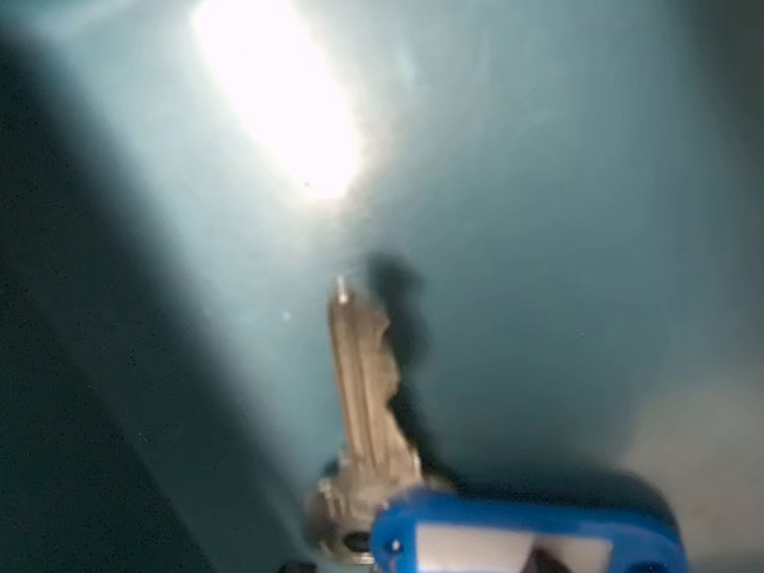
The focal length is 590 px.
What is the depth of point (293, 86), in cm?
7.8
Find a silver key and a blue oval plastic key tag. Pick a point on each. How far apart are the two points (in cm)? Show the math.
Silver key: pixel (376, 473), depth ~ 9.4 cm
Blue oval plastic key tag: pixel (451, 546), depth ~ 9.5 cm
Gap across the image ~ 1.7 cm
Depth gap = 9.5 - 9.4 = 0.1 cm
Total distance = sqrt(gap across the image**2 + depth gap**2) = sqrt(1.7**2 + 0.1**2) = 1.7 cm
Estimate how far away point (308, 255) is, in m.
0.086
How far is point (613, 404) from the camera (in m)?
0.092
